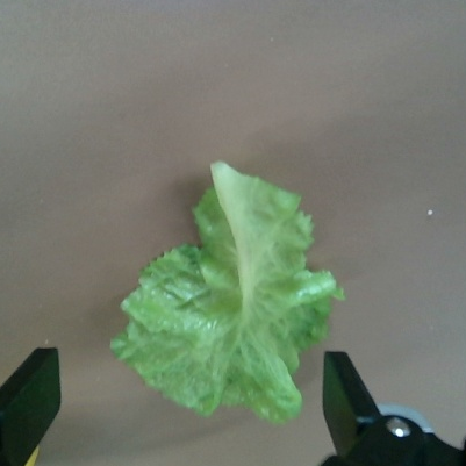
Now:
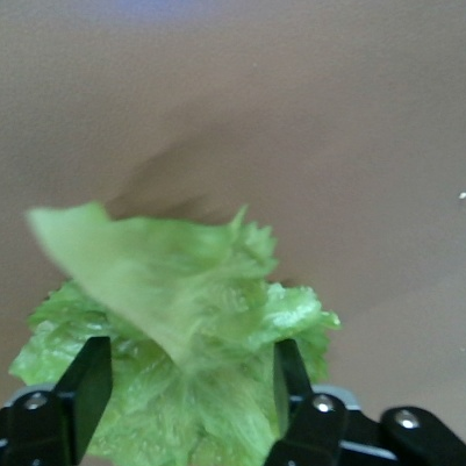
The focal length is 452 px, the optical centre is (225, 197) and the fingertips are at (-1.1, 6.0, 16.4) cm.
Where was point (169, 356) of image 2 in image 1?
[241, 299]
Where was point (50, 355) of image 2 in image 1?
[149, 300]
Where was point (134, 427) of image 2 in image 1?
[192, 363]
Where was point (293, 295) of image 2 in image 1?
[317, 276]
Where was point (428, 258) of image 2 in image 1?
[406, 253]
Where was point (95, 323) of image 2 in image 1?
[187, 282]
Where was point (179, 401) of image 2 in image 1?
[230, 345]
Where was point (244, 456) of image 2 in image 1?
[270, 389]
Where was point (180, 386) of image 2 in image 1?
[236, 331]
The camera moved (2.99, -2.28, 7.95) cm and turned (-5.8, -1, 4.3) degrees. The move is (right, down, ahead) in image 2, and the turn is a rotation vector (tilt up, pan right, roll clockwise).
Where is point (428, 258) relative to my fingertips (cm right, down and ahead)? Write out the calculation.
Match in image 1: (406, 253)
Lens distortion: small
Corrected for the turn = (406, 253) rotated by (5.8, 1, -4.3) degrees = (416, 193)
Disparity in y = 193 - 258 = -65 px
Pixels from centre = 193 - 197 = -4 px
Depth = (focal length * move down - pixels from centre * move ahead) / disparity = (452 * (-2.28) - (-4) * 7.95) / (-65) = (-1030.56 - (-31.8)) / (-65) = -998.76 / (-65) = 15.4 cm
Right of the camera = (x - centre x) * depth / focal length = (428 - 225) * 15.4 / 452 = 6.9 cm
Down from the camera = (y - centre y) * depth / focal length = (258 - 197) * 15.4 / 452 = 2.1 cm
From the fingertips = (right, down, depth) - fingertips = (6.9, 2.1, 15.4) - (-1.1, 6.0, 16.4) = (8.0, -3.9, -1.0) cm
Is that point where the fingertips would close? no
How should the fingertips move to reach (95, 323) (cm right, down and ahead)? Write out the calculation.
Match in image 1: (187, 282)
Lens distortion: small
Corrected for the turn = (187, 282) rotated by (5.8, 1, -4.3) degrees = (200, 238)
Disparity in x = 200 - 95 = 105 px
Pixels from centre = 200 - 225 = -25 px
Depth = (focal length * move right - pixels from centre * move ahead) / disparity = (452 * 2.99 - (-25) * 7.95) / 105 = (1351.48 - (-198.75)) / 105 = 1550.23 / 105 = 14.8 cm
Right of the camera = (x - centre x) * depth / focal length = (95 - 225) * 14.8 / 452 = -4.3 cm
Down from the camera = (y - centre y) * depth / focal length = (323 - 197) * 14.8 / 452 = 4.1 cm
From the fingertips = (right, down, depth) - fingertips = (-4.3, 4.1, 14.8) - (-1.1, 6.0, 16.4) = (-3.2, -1.9, -1.6) cm
Is that point where the fingertips would close? no
